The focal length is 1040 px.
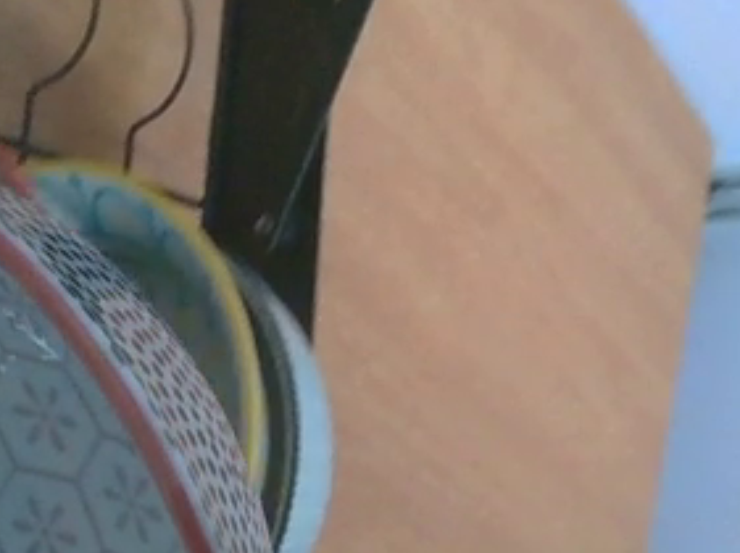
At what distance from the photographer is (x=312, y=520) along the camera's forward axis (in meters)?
0.22

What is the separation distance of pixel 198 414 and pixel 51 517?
4.7 cm

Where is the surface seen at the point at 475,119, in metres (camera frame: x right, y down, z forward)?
(0.047, -0.071, 0.493)

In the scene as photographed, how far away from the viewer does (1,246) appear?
0.08 meters

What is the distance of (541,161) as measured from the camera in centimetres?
54.1

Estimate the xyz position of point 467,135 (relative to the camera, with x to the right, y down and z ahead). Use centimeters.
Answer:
(4.3, -6.4, 48.8)

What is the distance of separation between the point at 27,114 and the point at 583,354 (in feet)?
1.18

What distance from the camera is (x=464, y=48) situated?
0.49 meters

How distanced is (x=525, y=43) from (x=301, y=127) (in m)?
0.27

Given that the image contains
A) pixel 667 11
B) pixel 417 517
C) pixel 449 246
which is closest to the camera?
pixel 417 517

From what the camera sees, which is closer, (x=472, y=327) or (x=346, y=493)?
(x=346, y=493)

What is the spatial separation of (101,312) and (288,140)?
0.22 metres

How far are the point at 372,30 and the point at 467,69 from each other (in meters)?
0.07

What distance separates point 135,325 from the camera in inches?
3.73

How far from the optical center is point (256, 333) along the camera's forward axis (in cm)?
20.3

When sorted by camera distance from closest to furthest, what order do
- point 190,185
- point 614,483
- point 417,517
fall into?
point 190,185, point 417,517, point 614,483

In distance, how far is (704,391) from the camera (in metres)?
0.70

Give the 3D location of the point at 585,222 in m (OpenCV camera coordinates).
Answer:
(0.113, -0.028, 0.573)

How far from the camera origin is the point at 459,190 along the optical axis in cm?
47.9

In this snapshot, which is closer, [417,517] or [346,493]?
[346,493]

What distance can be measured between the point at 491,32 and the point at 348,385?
19.9cm

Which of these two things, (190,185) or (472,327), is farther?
(472,327)

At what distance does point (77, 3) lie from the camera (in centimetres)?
29.0
